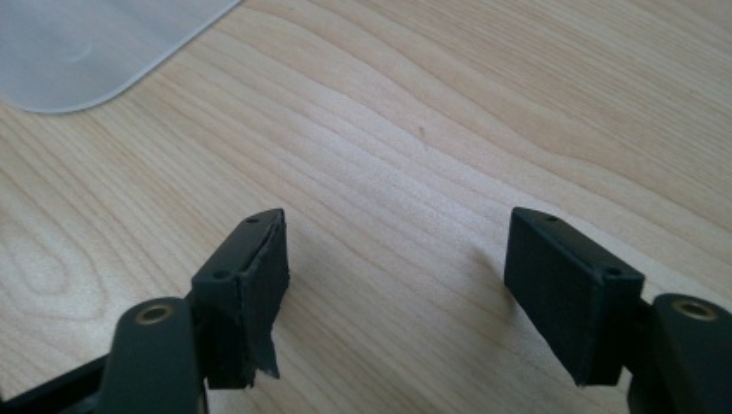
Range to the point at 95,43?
Looks like 13.9 cm.

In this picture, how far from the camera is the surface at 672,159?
Roughly 12.7 cm.

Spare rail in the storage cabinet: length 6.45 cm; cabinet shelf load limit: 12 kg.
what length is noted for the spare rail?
The spare rail is noted as 6.45 cm long.

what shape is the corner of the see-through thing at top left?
Rounded

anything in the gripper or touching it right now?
Nothing held between the fingers

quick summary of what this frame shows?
Two black gripper fingers spread apart over a light wood-grain surface, with part of a translucent plastic item at the top left.

